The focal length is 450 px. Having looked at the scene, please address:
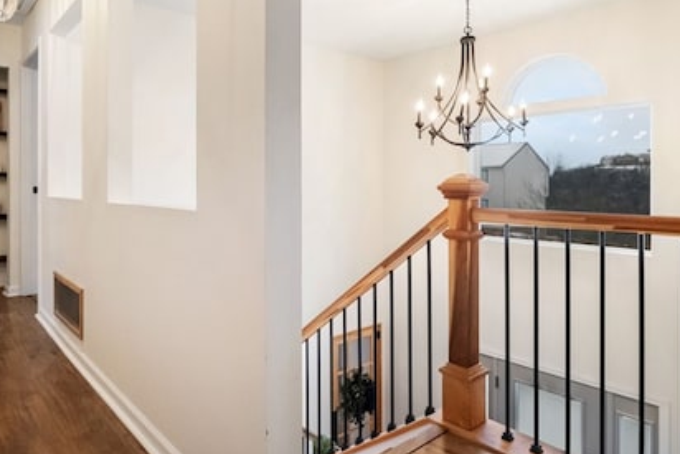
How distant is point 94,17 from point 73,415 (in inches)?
81.6

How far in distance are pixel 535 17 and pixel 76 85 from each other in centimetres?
398

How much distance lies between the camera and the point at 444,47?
4.94 meters

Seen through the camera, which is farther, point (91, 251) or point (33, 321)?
point (33, 321)

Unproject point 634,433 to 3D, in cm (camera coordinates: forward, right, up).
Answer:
(440, 246, -171)

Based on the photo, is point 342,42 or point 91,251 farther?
point 342,42

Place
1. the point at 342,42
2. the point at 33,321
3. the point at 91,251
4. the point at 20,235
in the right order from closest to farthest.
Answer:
the point at 91,251 < the point at 33,321 < the point at 20,235 < the point at 342,42

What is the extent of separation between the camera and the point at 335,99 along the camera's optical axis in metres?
5.17

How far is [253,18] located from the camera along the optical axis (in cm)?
126

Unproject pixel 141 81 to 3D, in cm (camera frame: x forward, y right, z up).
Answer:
(379, -181, 132)

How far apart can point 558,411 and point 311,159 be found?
3.49 metres

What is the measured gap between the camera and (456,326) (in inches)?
88.0

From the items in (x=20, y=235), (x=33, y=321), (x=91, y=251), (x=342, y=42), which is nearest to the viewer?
(x=91, y=251)

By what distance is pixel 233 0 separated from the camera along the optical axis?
132cm

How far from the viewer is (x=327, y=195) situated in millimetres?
5204

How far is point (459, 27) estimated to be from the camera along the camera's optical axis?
4387 mm

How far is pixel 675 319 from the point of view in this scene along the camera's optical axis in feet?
12.6

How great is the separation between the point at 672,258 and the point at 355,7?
3218mm

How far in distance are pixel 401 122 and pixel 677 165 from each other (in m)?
2.65

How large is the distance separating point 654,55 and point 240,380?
4.07 metres

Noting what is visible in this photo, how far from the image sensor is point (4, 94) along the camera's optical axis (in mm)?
4229

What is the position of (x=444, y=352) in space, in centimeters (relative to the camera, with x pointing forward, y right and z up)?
(523, 108, -131)

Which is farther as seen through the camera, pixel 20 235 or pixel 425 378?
pixel 425 378
